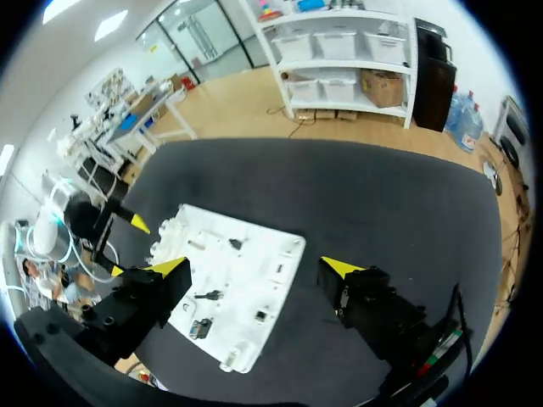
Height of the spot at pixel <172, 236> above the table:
18 millimeters
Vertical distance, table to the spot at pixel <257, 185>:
0 millimeters
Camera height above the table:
275 millimeters
